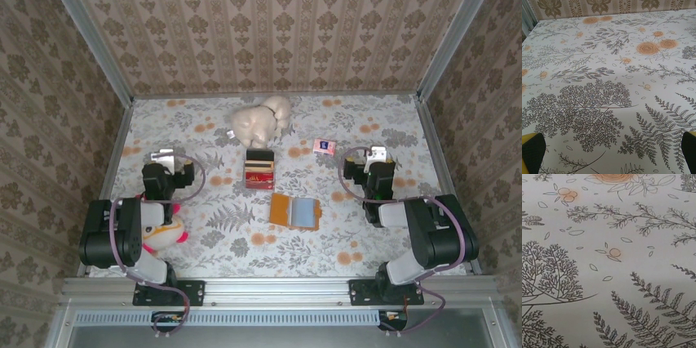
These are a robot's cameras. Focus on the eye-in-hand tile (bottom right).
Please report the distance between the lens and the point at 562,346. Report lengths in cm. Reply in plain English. Measured from the camera, the point at 562,346 is 17 cm away.
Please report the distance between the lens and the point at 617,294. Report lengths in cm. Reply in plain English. Measured from the camera, the point at 617,294 is 20 cm away.
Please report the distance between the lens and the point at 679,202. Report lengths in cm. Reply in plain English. Measured from the camera, the point at 679,202 is 25 cm away.
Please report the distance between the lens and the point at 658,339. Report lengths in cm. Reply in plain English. Measured from the camera, the point at 658,339 is 18 cm away.
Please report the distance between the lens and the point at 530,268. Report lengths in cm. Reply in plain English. Measured from the camera, the point at 530,268 is 20 cm away.
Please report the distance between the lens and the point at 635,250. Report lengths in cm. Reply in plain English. Measured from the camera, the point at 635,250 is 22 cm away.
